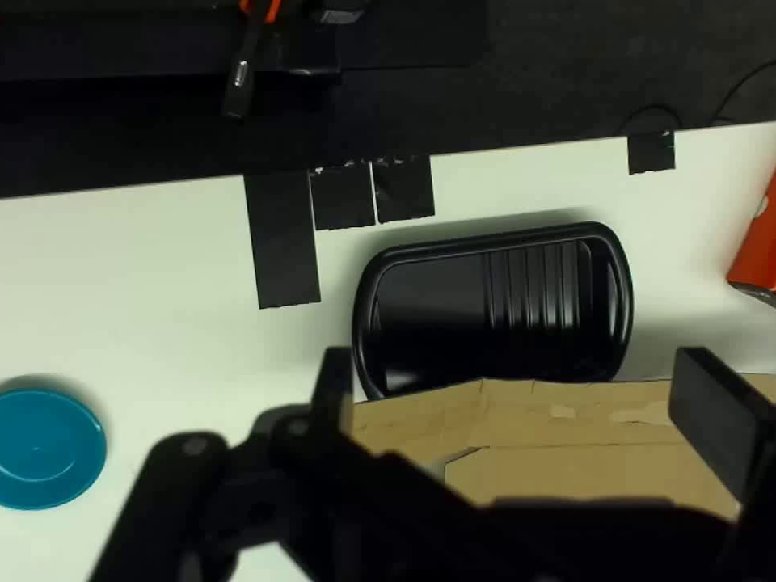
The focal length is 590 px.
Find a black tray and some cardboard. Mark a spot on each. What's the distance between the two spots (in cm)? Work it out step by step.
Black tray: at (499, 305), depth ≈ 53.3 cm
Cardboard: at (524, 439), depth ≈ 45.8 cm
Offset across the image ≈ 10.2 cm
Depth offset = 53.3 − 45.8 = 7.5 cm
Straight-line distance = √(offset across the image² + depth offset²) = √(10.2² + 7.5²) = 12.7 cm
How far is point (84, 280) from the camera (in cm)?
44.4
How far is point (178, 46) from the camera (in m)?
0.468
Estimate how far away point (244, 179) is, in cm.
46.3
